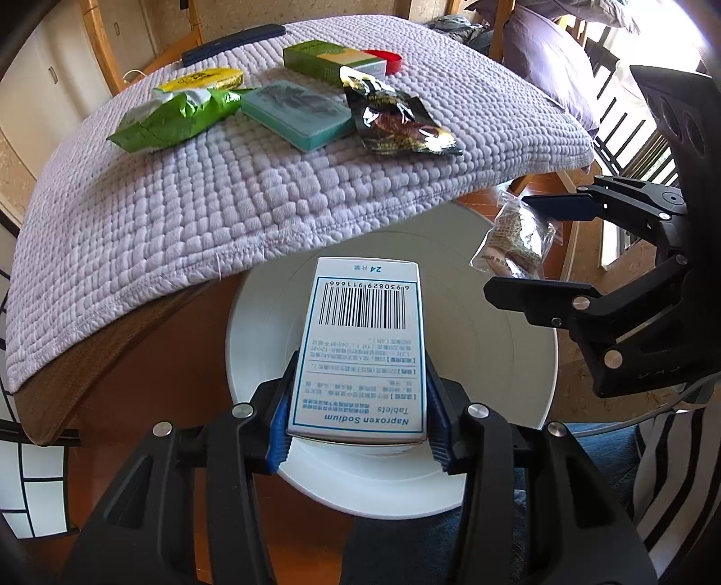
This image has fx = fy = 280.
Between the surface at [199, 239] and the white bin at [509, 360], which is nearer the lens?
The surface at [199, 239]
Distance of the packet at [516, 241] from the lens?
12.2 cm
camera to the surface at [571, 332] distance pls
8.2 cm
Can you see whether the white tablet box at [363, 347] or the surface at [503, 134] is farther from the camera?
The surface at [503, 134]
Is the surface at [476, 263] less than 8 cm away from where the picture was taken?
No
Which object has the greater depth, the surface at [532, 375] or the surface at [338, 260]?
The surface at [532, 375]
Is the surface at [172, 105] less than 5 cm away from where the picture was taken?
No
